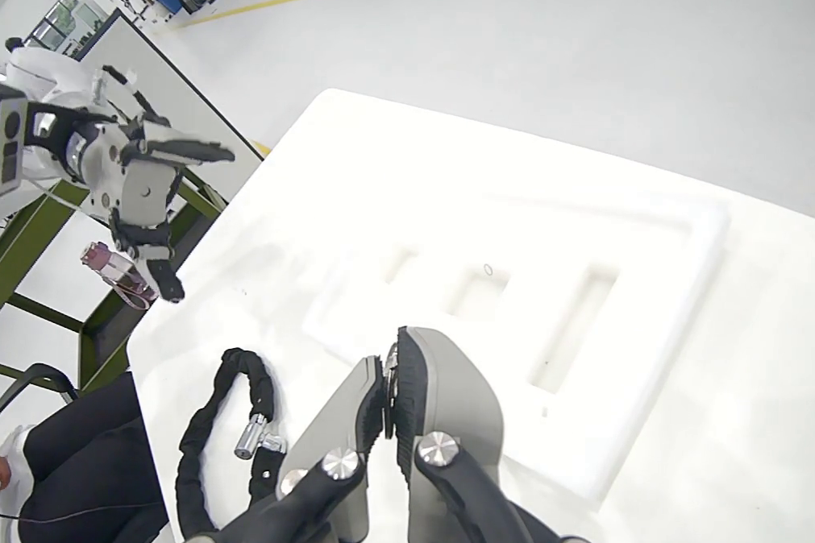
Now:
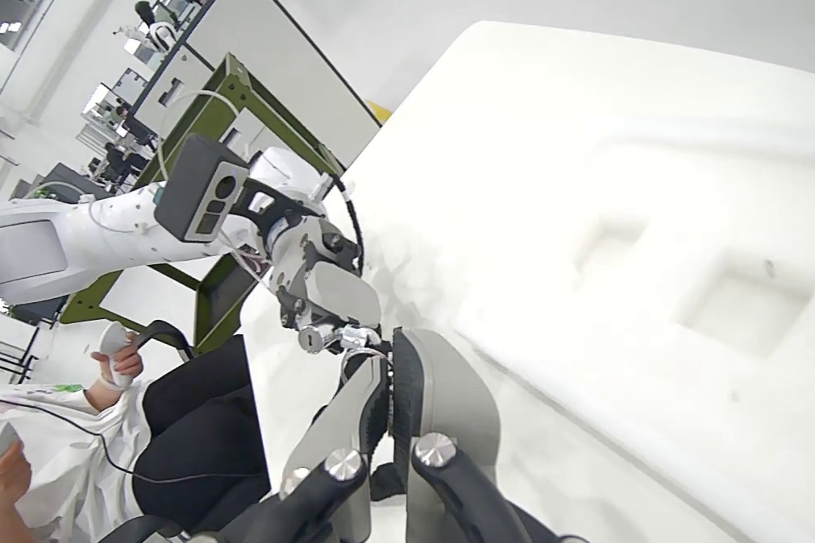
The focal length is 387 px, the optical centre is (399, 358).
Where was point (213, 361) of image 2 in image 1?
[100, 397]
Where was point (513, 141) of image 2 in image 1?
[356, 188]
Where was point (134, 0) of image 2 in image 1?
[4, 36]
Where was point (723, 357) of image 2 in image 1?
[468, 329]
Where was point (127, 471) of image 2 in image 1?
[13, 518]
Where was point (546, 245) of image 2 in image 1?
[369, 266]
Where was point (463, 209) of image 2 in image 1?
[319, 241]
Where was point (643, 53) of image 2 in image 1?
[441, 123]
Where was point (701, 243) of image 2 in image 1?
[459, 258]
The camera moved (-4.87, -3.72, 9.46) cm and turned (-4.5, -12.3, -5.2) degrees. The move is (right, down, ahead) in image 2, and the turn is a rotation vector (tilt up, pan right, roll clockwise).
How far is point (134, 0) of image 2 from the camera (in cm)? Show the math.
Match in image 1: (4, 36)
Lens distortion: too large to triangulate
Depth by eye ≈ 430.1 cm
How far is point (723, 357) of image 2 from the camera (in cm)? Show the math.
Match in image 1: (468, 329)
Lens distortion: too large to triangulate
Depth by eye ≈ 18.9 cm
